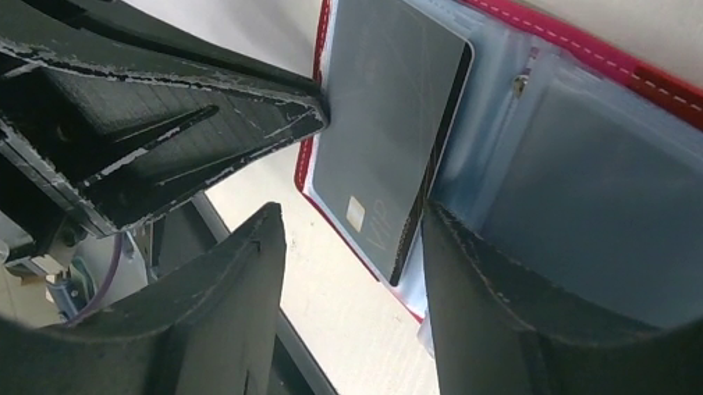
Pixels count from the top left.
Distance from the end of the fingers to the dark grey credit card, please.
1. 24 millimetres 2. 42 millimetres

2

